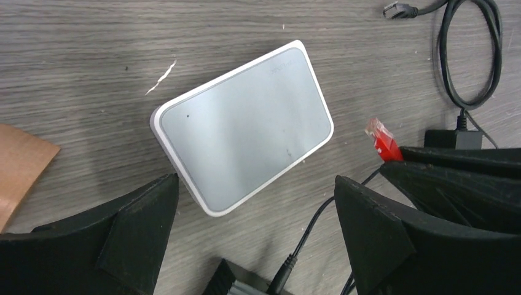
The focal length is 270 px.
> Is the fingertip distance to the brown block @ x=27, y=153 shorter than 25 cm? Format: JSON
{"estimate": true}
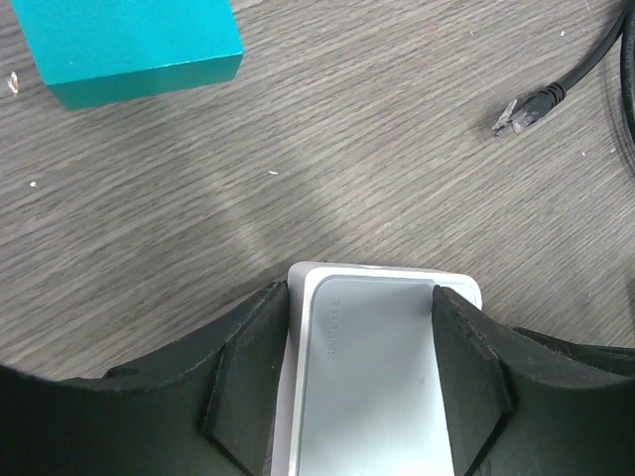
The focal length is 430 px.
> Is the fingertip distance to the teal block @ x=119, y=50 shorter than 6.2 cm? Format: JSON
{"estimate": false}
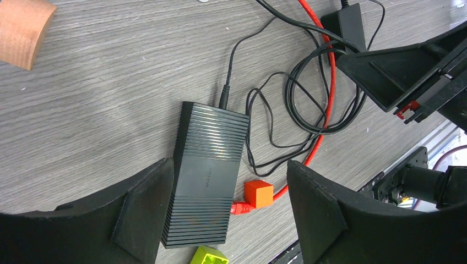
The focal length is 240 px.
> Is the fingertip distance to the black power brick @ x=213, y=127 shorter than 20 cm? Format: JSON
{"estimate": true}
